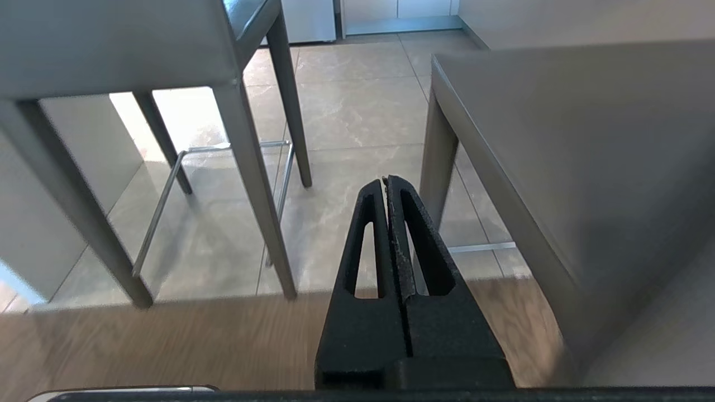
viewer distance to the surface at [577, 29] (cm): 105.9
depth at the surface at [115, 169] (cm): 113.4
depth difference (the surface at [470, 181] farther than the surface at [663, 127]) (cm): 83.3
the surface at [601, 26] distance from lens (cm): 96.3
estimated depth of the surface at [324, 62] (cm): 189.5
